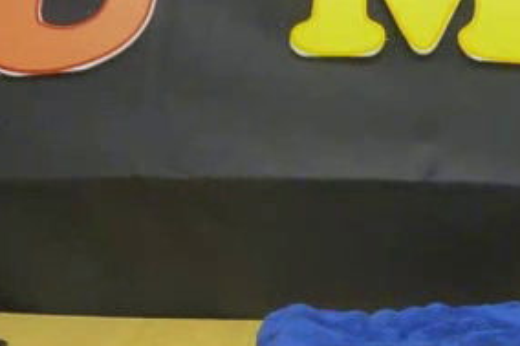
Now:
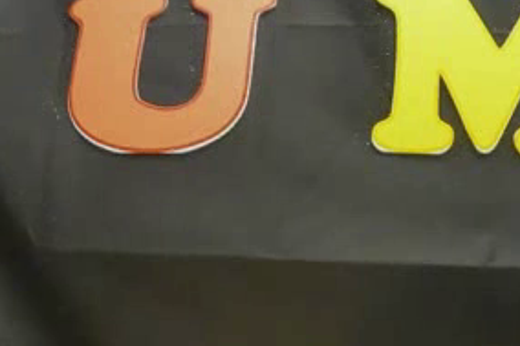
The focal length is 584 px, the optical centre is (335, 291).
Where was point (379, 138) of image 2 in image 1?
[299, 41]
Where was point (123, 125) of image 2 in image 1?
[23, 47]
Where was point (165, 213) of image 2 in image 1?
[63, 137]
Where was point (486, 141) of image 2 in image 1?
[424, 41]
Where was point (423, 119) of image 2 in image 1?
[350, 19]
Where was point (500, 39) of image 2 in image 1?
out of view
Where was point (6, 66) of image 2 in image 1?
out of view
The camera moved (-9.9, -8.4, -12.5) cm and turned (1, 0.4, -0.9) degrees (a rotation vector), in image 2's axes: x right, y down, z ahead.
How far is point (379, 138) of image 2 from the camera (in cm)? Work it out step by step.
Match in image 1: (299, 41)
Lens distortion: too large to triangulate
Depth by eye ≈ 74.5 cm
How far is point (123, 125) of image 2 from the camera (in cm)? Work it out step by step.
Match in image 1: (23, 47)
Lens distortion: too large to triangulate
Depth by eye ≈ 73.4 cm
